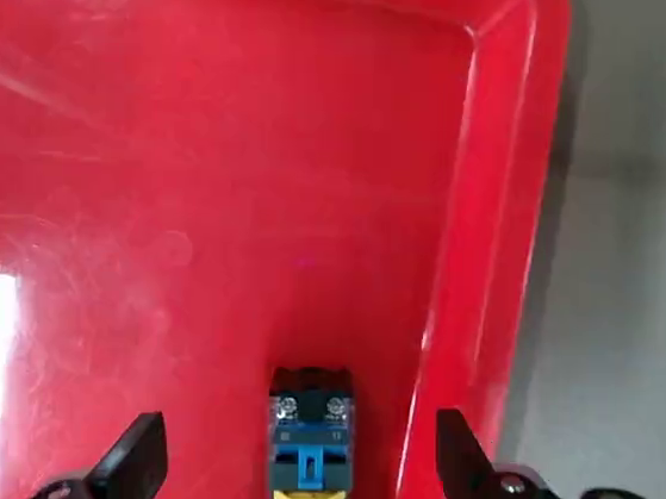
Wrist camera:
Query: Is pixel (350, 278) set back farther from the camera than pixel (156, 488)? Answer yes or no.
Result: yes
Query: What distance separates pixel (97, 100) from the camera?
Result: Its depth is about 18.5 centimeters.
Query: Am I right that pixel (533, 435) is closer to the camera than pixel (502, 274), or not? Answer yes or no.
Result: no
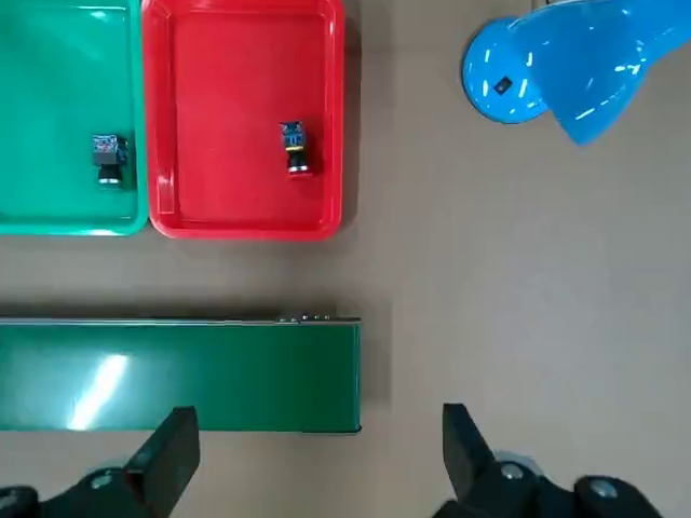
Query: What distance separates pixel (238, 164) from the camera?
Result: Its depth is about 59.0 centimeters.
